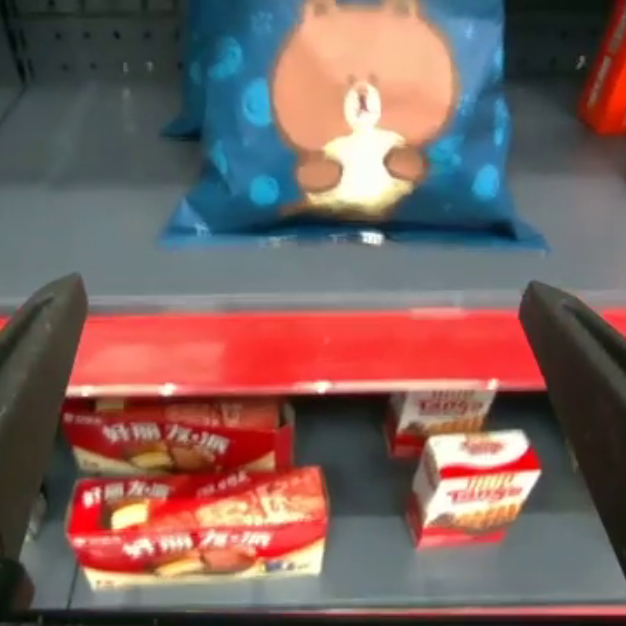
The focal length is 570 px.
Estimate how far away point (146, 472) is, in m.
0.66
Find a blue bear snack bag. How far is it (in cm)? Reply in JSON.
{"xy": [357, 112], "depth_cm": 27.3}
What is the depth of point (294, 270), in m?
0.31
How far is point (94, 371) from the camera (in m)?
0.29
